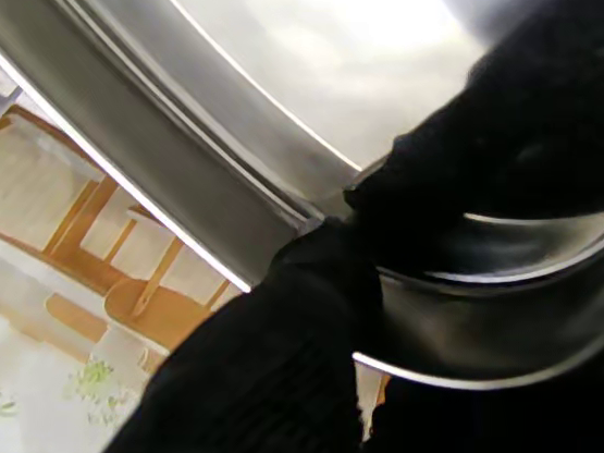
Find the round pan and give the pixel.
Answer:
(358,5)

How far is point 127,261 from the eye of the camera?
2.177 ft

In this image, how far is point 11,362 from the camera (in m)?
0.620

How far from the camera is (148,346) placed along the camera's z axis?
64.6 centimetres

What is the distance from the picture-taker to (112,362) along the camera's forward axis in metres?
0.637

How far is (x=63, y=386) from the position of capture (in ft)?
2.040

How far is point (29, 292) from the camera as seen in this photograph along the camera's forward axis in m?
0.643

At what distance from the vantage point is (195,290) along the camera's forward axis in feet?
2.186

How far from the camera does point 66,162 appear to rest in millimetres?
693
